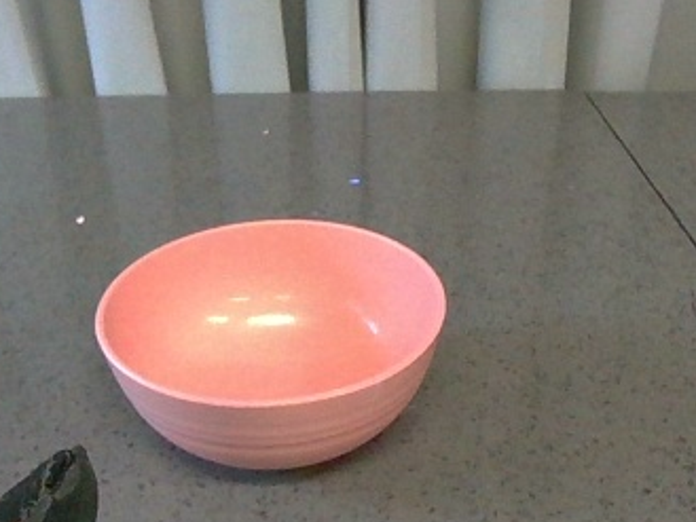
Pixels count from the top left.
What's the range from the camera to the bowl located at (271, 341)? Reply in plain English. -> The distance from the camera to the bowl located at (271, 341) is 0.389 m.
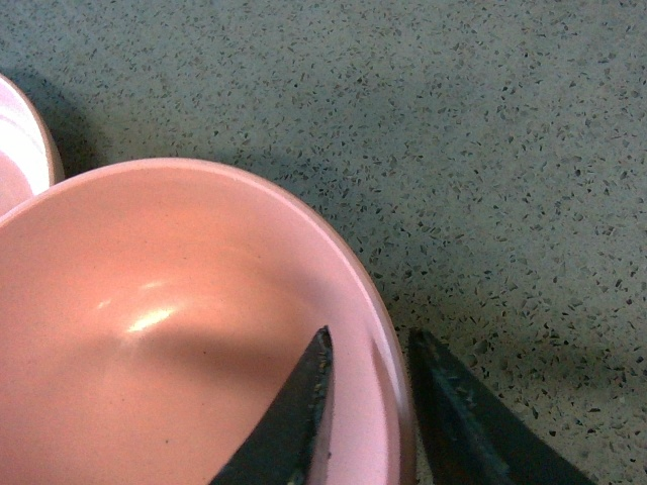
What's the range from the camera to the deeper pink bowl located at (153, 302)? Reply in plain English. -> The distance from the camera to the deeper pink bowl located at (153, 302) is 0.143 m.
